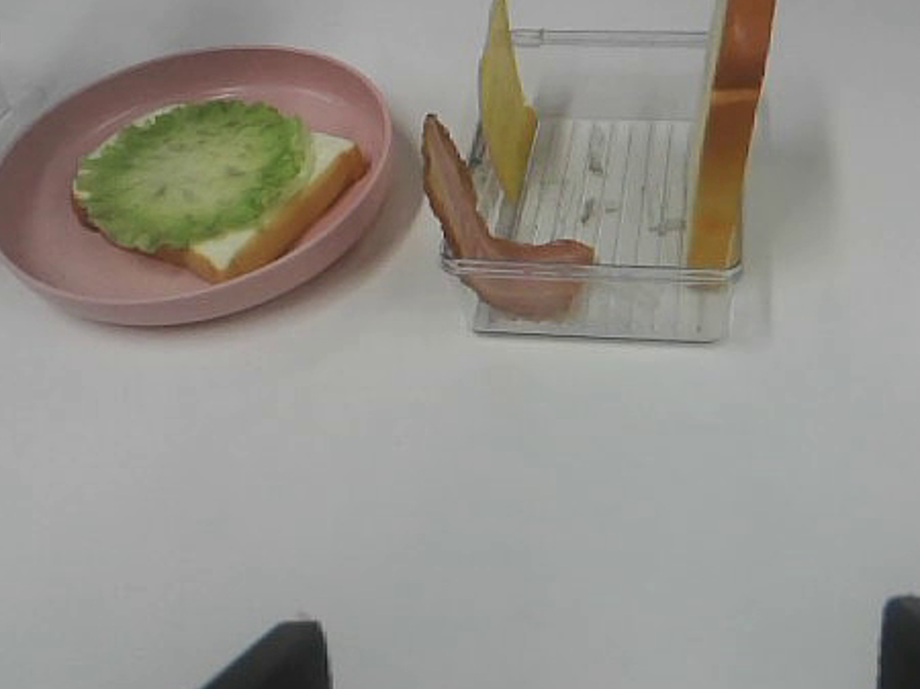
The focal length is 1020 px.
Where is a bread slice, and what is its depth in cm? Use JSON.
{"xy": [227, 256], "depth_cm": 48.7}
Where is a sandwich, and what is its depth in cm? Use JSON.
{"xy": [209, 187], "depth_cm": 51.2}
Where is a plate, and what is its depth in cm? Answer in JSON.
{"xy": [105, 283], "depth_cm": 50.4}
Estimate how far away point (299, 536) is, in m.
0.414
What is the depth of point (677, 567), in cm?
39.6
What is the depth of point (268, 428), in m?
0.450
